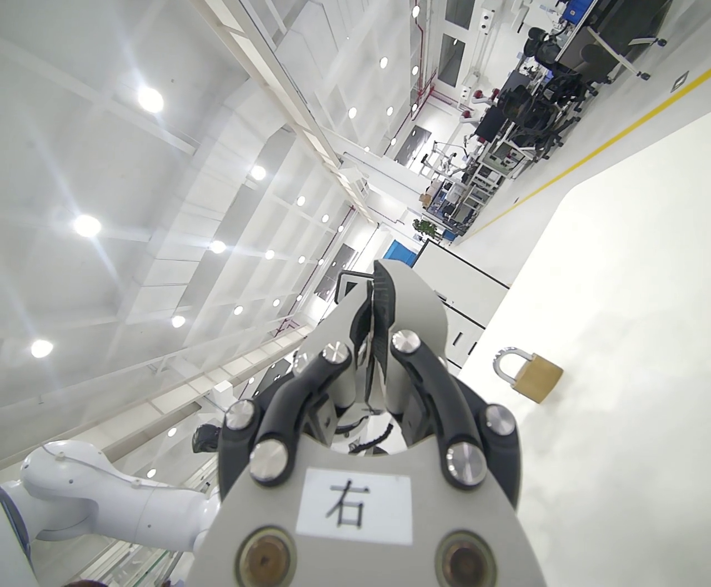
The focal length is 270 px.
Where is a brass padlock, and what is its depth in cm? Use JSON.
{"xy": [530, 374], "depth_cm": 29.3}
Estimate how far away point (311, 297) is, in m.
7.89
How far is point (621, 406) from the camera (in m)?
0.20
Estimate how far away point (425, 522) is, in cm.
5.2
